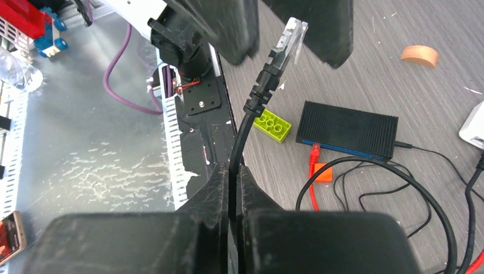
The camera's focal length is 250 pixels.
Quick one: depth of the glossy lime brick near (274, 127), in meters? 0.405 meters
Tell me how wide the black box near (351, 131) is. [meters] 0.070 meters
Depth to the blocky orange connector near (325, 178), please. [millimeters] 359 millimeters
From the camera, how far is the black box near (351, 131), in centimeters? 37.1 centimeters
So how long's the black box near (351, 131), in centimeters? 13.7 centimeters
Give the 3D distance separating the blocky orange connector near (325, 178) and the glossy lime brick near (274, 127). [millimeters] 112 millimeters
